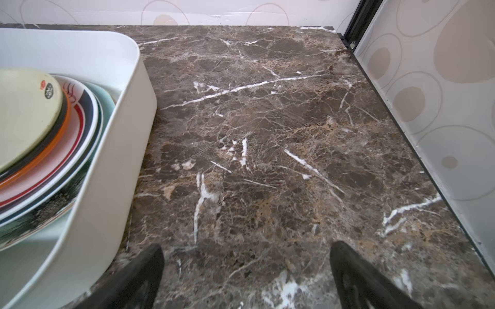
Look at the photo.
- Up or down from the gripper's aim in the wrist cam: how far to the orange plate at pixel (43, 153)?
- Up by 1.2cm
- what sideways move puts the gripper in line with the orange plate at pixel (43, 153)?
[A] right by 19.4cm [B] left by 19.4cm
- [B] left by 19.4cm
- Compute the distance along the gripper's forward axis from the finger tips to the orange plate at pixel (43, 153).
[A] 8.9cm [B] 19.1cm [C] 6.0cm [D] 13.0cm
- [A] 8.9cm
